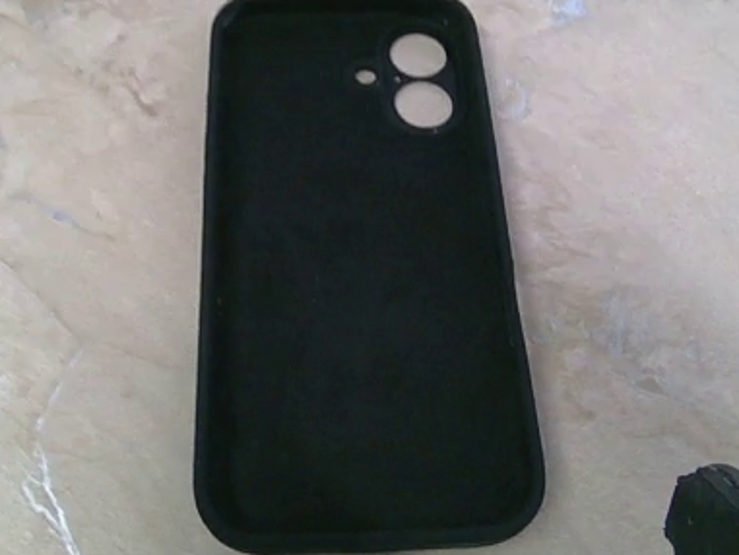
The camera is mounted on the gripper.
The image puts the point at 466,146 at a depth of 0.210 m.
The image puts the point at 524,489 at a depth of 0.176 m.
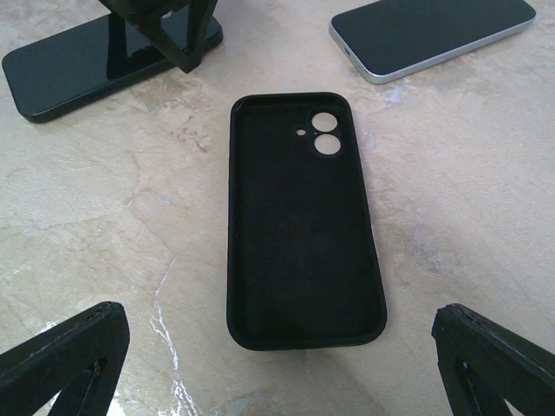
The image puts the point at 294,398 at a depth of 0.155 m.
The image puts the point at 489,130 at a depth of 0.220 m.
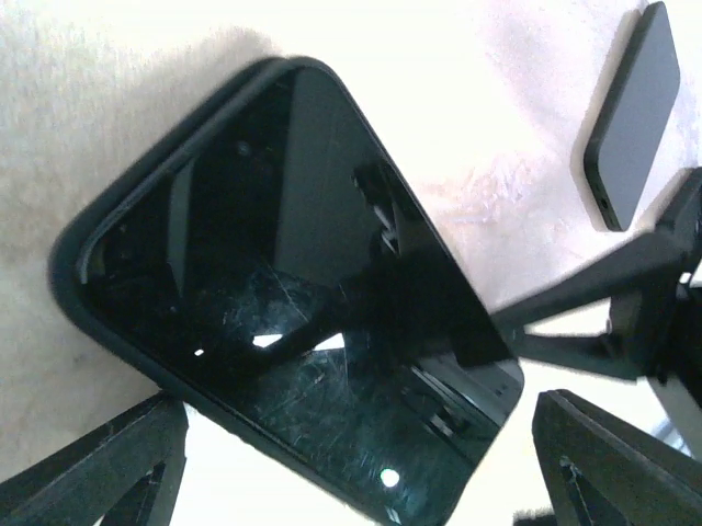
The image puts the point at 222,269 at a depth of 0.090 m.
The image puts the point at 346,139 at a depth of 0.103 m.
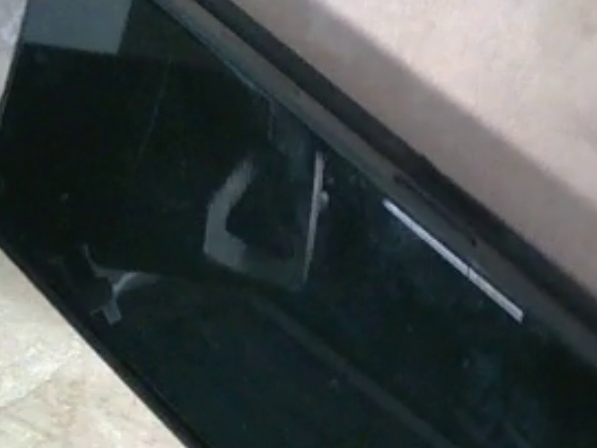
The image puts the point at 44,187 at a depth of 0.192 m.
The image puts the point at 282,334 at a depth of 0.159 m.
